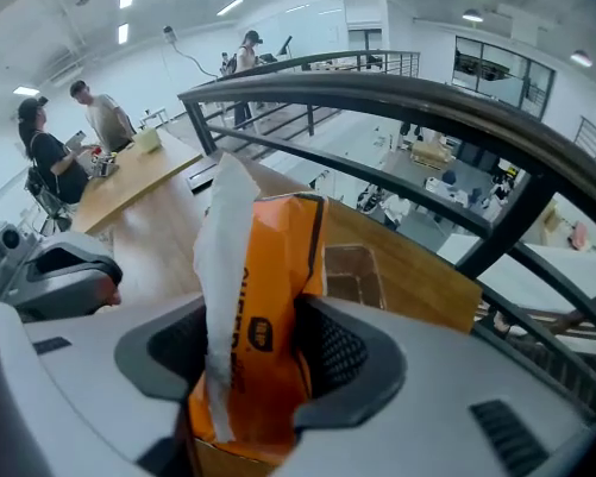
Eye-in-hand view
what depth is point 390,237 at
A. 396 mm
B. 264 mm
A
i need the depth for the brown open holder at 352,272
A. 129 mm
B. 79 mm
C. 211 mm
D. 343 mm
D
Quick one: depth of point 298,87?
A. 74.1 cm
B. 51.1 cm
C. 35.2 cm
C
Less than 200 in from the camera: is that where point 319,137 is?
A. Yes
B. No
A
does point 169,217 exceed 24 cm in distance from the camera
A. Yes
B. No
A
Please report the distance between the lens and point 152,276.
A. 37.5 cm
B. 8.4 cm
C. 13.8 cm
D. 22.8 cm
A
